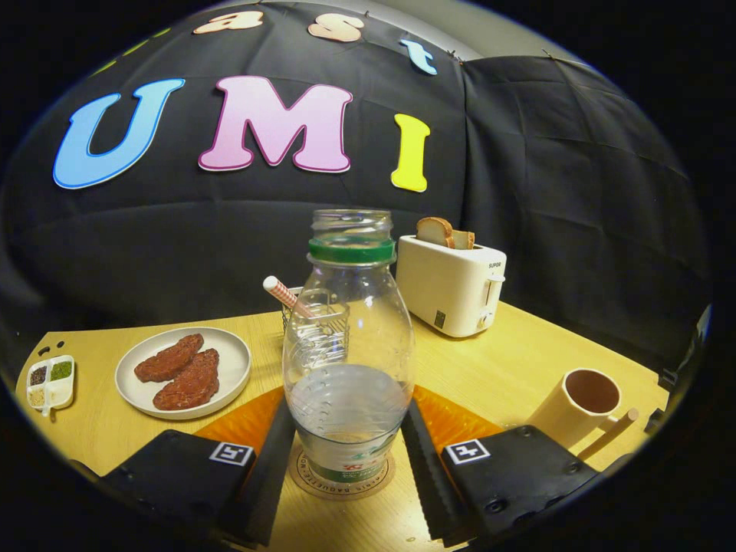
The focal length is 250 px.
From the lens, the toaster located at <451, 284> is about 39.1 centimeters away.
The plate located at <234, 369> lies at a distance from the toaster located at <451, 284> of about 35.5 centimeters.
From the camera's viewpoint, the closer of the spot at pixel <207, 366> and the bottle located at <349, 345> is the bottle located at <349, 345>.
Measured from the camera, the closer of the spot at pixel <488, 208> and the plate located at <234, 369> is the plate located at <234, 369>.
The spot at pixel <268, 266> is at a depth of 50.6 centimeters.
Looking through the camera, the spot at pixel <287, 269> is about 53.6 centimeters away.
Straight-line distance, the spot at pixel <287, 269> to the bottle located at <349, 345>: 48.4 centimeters.
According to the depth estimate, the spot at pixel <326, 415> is 8.6 centimeters from the camera.
